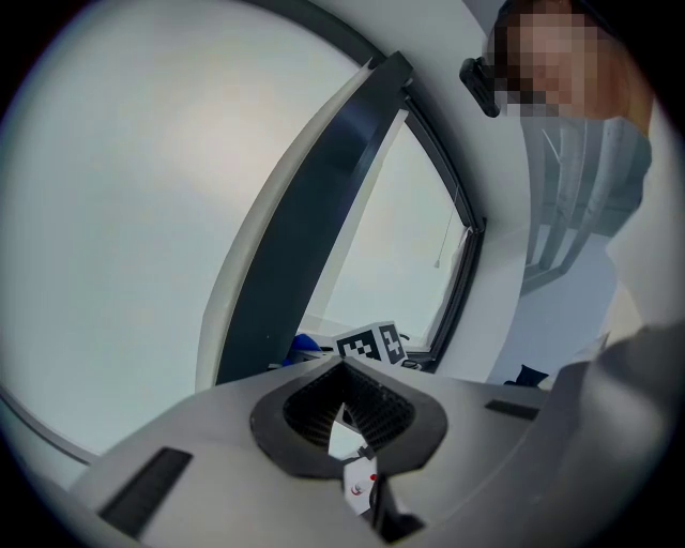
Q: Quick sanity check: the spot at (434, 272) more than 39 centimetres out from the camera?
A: Yep.
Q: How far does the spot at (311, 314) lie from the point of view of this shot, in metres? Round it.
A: 0.38 metres.
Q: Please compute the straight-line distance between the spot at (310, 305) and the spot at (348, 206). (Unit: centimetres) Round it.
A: 24 centimetres.
